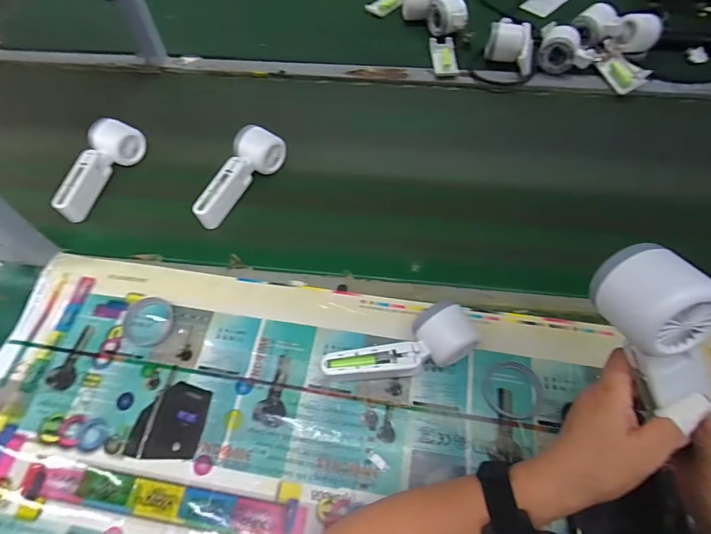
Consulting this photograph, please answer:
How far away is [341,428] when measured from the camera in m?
0.45

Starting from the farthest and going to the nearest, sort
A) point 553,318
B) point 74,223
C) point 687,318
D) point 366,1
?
point 366,1 > point 74,223 > point 553,318 > point 687,318

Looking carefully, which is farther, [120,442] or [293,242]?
[293,242]

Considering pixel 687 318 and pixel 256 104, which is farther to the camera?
pixel 256 104

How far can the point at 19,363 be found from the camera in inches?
19.44

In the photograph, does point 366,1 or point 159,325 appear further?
point 366,1

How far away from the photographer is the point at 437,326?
0.44 m

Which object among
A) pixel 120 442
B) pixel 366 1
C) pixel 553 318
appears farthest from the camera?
pixel 366 1

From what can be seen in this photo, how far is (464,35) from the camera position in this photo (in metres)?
0.76

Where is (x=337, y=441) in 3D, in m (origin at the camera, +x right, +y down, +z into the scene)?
(-0.019, 0.179, 0.438)

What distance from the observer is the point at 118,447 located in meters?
0.44

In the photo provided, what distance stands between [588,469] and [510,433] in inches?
5.57

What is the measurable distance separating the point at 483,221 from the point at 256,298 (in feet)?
1.00

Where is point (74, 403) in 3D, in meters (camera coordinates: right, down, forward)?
(-0.306, 0.149, 0.468)

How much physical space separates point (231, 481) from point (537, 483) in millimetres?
283

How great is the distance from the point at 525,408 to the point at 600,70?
60.4cm

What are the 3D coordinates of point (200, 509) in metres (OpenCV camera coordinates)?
(-0.148, 0.232, 0.409)

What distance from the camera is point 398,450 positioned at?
42.9 centimetres

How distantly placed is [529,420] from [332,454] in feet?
0.67

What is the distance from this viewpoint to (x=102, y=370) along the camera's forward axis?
19.13 inches

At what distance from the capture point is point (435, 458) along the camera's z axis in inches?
16.61

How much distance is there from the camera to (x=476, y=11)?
0.90 meters

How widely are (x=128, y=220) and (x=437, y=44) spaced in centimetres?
61.1
